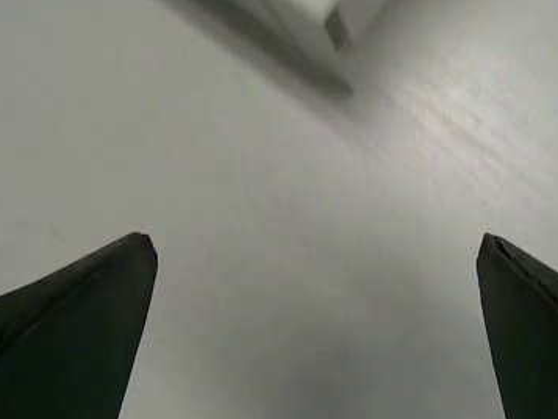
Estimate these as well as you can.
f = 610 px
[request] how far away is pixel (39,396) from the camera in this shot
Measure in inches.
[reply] It's roughly 4.0 inches from the lens.
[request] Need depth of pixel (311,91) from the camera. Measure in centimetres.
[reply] Roughly 32.1 centimetres.
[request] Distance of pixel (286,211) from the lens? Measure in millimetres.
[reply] Close to 326 millimetres.
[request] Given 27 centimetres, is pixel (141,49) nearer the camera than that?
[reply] nope
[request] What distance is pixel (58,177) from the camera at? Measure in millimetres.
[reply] Pixel (58,177) sits about 353 millimetres away.
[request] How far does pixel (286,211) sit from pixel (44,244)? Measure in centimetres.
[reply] Somewhere around 13.9 centimetres.
